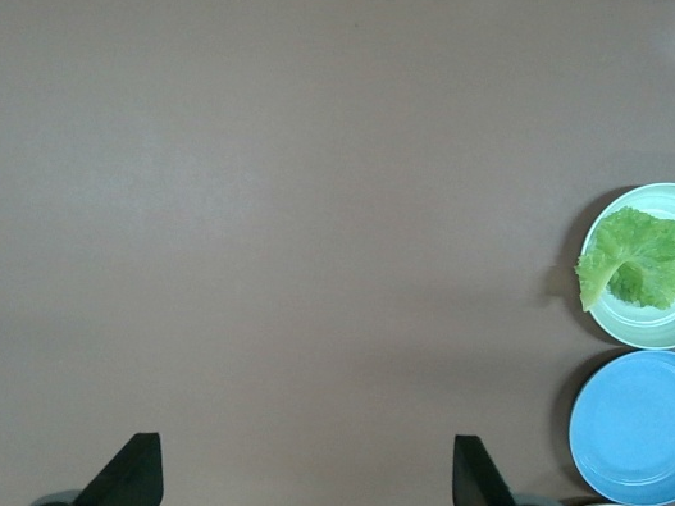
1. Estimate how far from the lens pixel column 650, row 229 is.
59.0 centimeters.
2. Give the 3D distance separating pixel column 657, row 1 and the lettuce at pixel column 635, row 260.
30.8 centimeters.
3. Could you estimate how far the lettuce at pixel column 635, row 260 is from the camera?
58.7 centimeters.
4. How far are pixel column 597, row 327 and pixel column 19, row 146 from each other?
72.7 centimeters.
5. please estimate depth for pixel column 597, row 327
60.8 centimeters.
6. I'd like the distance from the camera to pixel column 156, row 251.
58.9 centimeters.
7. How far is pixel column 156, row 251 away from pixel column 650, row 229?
58.9 centimeters.
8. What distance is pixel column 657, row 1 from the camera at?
59.8 centimeters.
